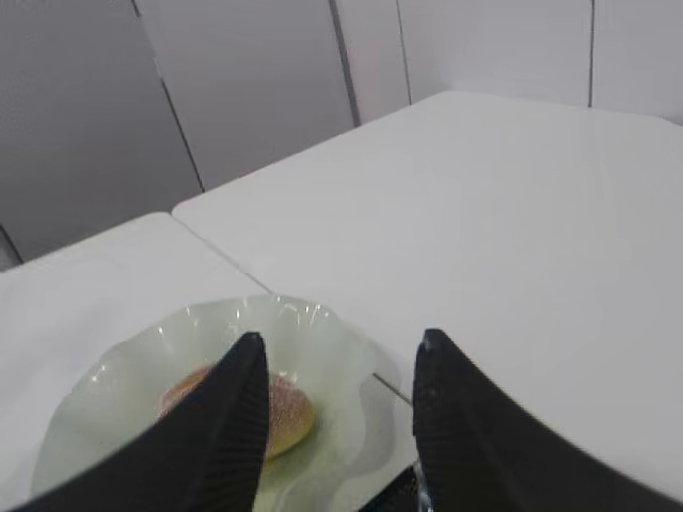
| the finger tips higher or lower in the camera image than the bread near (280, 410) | Higher. |
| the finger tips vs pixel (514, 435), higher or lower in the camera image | Higher. |
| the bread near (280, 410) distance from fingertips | 23.8 cm. |
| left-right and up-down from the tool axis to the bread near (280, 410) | 3.5 cm to the left, 17.0 cm down. |
